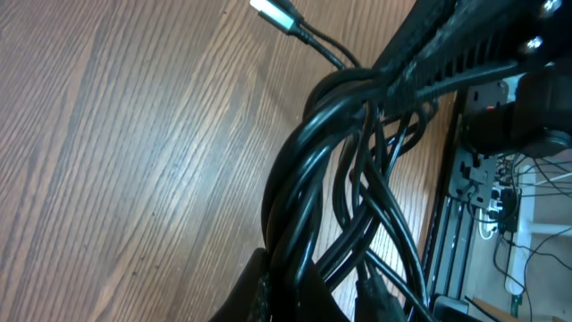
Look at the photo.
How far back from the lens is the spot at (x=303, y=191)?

86mm or so.

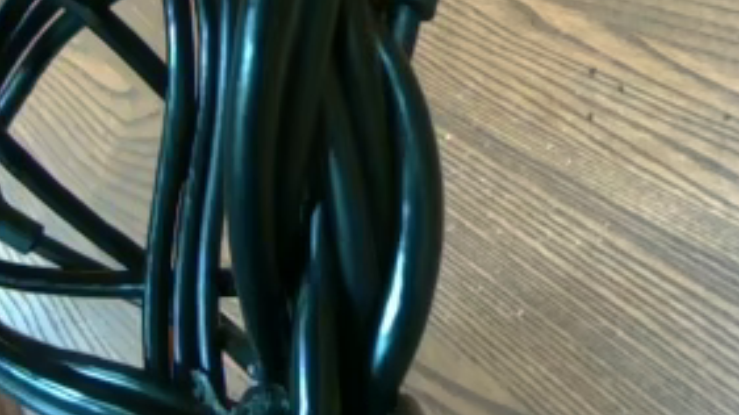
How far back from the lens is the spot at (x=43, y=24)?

145mm or so.

